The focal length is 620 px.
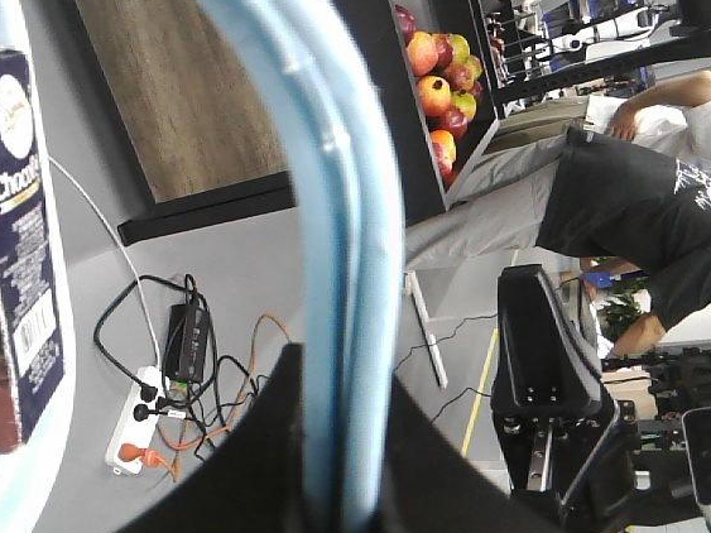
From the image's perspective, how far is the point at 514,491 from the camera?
0.342 m

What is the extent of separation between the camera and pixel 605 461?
35.6 centimetres

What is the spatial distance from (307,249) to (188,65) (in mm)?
1153

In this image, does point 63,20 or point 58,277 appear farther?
point 63,20

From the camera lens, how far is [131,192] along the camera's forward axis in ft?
4.338

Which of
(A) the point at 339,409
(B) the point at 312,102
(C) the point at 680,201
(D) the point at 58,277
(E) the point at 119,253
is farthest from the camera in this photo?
(C) the point at 680,201

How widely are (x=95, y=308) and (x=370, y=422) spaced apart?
1.282m

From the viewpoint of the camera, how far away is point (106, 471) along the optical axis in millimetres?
1225

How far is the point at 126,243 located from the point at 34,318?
121.7cm

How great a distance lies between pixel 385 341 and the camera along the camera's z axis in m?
0.085

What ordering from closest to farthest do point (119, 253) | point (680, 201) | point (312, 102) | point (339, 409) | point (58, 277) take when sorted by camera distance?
point (312, 102), point (339, 409), point (58, 277), point (119, 253), point (680, 201)

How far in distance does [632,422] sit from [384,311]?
33.4cm

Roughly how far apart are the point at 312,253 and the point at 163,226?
1.296m

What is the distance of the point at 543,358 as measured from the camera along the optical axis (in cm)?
34.7

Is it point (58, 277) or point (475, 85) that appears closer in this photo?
point (58, 277)

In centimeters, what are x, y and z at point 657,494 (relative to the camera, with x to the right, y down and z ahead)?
(16.3, 12.3, 35.5)

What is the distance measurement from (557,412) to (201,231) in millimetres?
1352

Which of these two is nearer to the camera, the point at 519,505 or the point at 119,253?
the point at 519,505

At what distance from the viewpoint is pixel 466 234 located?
206.1 centimetres

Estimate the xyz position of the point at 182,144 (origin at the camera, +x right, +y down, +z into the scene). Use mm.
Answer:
(-342, -241, 1209)

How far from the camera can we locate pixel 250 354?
1732 millimetres

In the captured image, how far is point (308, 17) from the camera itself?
0.069 metres

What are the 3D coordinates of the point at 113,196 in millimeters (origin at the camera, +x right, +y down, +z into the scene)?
(-519, -150, 1313)
